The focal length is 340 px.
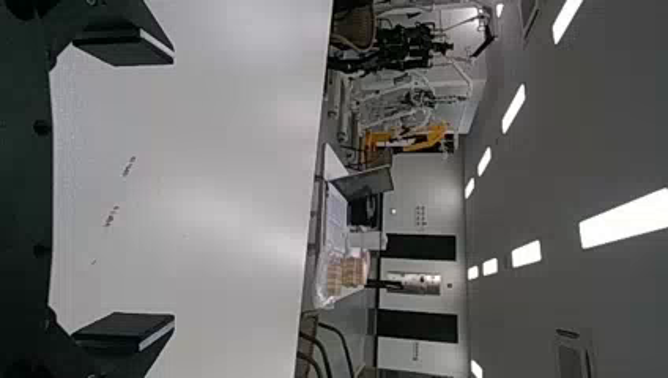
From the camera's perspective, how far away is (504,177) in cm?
640.3

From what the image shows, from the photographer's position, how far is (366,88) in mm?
5419

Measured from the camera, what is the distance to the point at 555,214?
415.2 cm

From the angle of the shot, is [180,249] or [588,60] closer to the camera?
[180,249]

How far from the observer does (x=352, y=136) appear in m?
5.498

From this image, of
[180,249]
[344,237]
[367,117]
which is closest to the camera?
[180,249]

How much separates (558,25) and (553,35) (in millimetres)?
134

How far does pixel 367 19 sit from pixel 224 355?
2408 mm

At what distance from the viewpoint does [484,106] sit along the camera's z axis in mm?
8103

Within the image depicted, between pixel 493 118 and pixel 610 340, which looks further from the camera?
pixel 493 118

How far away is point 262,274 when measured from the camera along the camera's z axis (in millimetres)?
452

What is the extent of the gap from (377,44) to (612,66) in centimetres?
207.6

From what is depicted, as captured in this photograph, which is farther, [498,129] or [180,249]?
[498,129]

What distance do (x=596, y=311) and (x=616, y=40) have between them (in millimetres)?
2443

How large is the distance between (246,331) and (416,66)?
11.483 feet

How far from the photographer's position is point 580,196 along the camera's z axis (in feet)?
11.519

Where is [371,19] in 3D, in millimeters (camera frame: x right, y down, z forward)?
(219, -1162, 2357)

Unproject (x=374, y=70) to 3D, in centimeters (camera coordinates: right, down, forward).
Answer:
(36.5, -123.3, 358.4)

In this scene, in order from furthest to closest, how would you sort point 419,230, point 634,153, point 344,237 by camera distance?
point 419,230 → point 634,153 → point 344,237

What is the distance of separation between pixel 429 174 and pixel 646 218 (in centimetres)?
802.7

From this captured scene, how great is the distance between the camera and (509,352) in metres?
5.865

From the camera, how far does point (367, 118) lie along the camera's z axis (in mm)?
5861

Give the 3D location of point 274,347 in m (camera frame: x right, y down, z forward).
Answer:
(-0.093, 0.232, 0.494)
